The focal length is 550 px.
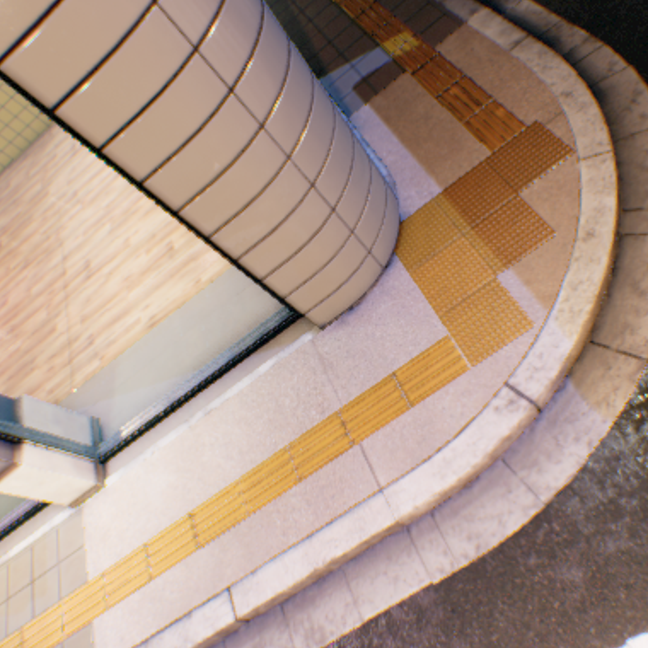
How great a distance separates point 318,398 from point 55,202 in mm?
6359

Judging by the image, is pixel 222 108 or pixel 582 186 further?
pixel 582 186

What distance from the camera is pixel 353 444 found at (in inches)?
154

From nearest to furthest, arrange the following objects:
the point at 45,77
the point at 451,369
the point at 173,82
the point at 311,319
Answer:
1. the point at 45,77
2. the point at 173,82
3. the point at 451,369
4. the point at 311,319

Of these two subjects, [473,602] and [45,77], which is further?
[473,602]

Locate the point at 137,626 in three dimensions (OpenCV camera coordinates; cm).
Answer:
(-144, 234, 422)

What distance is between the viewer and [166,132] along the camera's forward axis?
2918 millimetres

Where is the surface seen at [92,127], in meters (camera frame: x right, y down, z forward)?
(-1.15, -0.98, 2.77)

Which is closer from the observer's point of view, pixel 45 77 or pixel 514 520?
pixel 45 77

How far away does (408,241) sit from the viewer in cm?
447

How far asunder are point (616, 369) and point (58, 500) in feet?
15.6

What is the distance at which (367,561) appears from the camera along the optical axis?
3.70 metres

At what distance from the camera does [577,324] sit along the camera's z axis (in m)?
3.45

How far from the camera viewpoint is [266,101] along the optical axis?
10.4 ft

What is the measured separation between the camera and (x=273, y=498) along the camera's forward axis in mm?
4078

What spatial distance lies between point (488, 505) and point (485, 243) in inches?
74.1

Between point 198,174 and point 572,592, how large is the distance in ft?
10.4

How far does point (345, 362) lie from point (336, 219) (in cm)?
112

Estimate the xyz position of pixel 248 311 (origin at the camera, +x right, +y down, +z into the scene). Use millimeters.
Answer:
(-707, -115, 5137)

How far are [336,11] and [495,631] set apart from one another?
6.62 m

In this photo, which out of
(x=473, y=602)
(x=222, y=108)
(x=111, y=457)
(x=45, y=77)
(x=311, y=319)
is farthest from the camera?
(x=111, y=457)

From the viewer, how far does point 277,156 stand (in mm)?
3343

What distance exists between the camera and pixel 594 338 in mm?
3549
